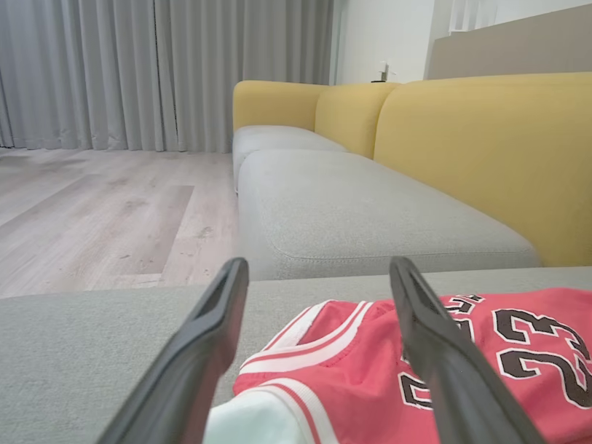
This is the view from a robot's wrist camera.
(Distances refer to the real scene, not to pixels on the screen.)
Q: What distance is there between the spot at (x=285, y=150) and the spot at (x=361, y=85)?
A: 2.4 feet
Q: Does the spot at (x=285, y=150) appear deeper in the image than the spot at (x=174, y=42)? Return a boolean.
A: false
Q: From where the camera stands, is the spot at (x=361, y=85) or the spot at (x=1, y=236) closer?
A: the spot at (x=1, y=236)
Q: I need the depth offset of the spot at (x=548, y=75) relative to the spot at (x=143, y=319), please.
A: 1.5 feet
Q: From where this photo was taken, how far away is the spot at (x=518, y=178)?
A: 2.6 feet
Q: Can you estimate how far the spot at (x=174, y=42) is from the spot at (x=548, y=75)?
A: 10.4 feet
Q: Determine the distance from the spot at (x=518, y=178) to the spot at (x=1, y=236).
A: 5.8 feet
